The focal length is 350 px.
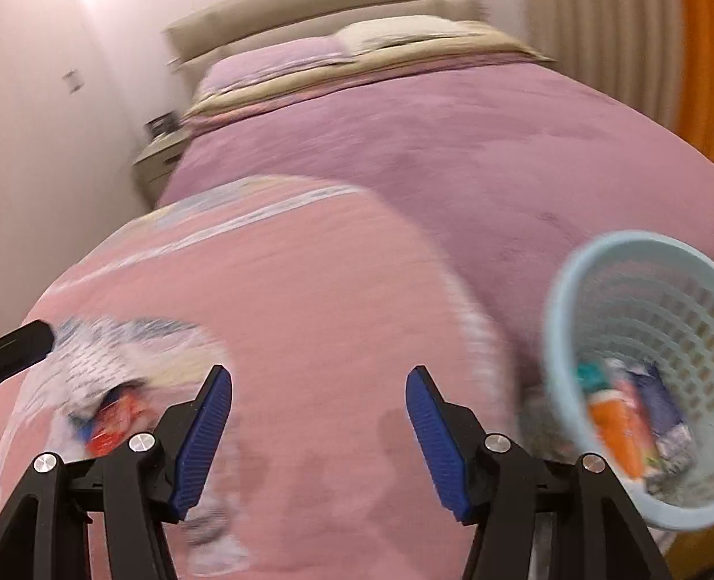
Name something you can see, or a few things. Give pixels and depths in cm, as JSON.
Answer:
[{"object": "pale blue basket", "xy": [559, 317], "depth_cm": 22.7}]

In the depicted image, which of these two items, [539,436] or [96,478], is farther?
[539,436]

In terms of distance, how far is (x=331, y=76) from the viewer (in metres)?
1.29

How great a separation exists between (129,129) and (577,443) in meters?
2.54

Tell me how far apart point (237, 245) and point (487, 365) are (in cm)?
24.6

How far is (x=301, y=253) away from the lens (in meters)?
0.30

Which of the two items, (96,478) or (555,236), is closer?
(96,478)

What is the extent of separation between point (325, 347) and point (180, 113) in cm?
235.2

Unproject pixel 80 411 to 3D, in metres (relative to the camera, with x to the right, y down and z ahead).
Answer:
(-0.244, 0.111, 0.229)

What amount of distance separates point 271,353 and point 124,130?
2306 mm

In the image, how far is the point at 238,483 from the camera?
0.18 meters

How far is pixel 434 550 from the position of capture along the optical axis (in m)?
0.14

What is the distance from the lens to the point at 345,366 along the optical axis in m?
0.22

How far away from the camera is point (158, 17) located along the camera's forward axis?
1410 millimetres

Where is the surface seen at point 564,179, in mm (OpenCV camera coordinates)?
(438, -225, 615)

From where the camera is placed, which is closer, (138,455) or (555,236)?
(138,455)

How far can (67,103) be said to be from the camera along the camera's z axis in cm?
114.6

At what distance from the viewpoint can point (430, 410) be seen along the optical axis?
98 mm
